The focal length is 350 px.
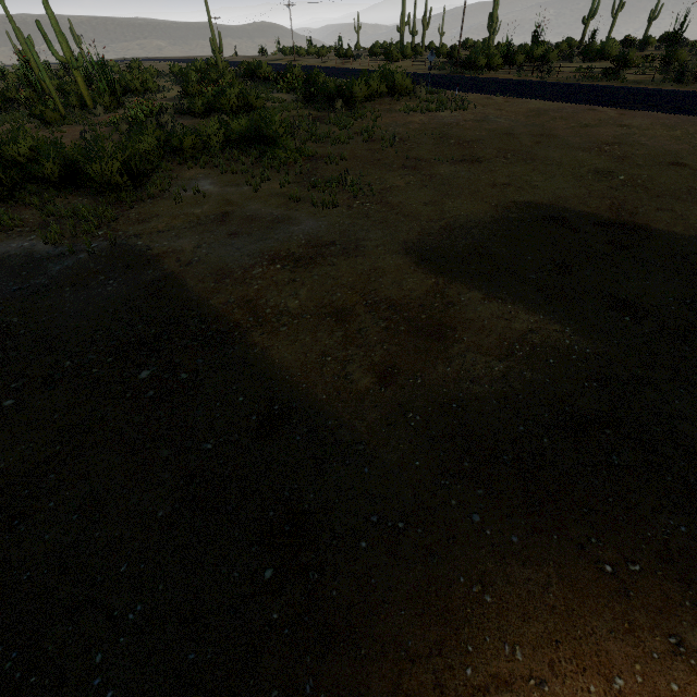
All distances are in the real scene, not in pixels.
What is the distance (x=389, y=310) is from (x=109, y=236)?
849 cm

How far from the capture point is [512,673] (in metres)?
2.88

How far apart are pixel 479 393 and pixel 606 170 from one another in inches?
488

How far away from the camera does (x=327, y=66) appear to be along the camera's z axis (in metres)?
52.6

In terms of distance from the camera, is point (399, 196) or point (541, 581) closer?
point (541, 581)

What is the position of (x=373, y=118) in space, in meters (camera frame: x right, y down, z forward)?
(1.52, -14.25, 21.56)

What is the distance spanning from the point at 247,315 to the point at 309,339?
5.24 feet

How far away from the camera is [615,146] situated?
14.4m

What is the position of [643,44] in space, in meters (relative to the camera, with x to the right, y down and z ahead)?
(40.97, -42.33, 48.47)

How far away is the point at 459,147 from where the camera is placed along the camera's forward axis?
1574cm

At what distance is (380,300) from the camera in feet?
23.7

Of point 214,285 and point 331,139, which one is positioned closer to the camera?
point 214,285

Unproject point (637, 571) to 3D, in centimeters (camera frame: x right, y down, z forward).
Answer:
(282, 217, 340)

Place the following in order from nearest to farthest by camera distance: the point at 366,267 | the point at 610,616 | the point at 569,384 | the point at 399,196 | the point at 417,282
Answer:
1. the point at 610,616
2. the point at 569,384
3. the point at 417,282
4. the point at 366,267
5. the point at 399,196

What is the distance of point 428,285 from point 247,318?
3844 millimetres

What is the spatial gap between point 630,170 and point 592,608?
14635 mm

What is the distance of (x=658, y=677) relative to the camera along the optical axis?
282 centimetres

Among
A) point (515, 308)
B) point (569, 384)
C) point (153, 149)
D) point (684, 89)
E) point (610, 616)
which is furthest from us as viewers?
point (684, 89)

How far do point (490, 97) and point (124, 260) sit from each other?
26451 mm

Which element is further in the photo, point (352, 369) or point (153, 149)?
point (153, 149)

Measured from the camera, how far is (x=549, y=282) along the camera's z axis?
7371mm

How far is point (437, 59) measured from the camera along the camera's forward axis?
179 ft

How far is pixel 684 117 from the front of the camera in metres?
17.1
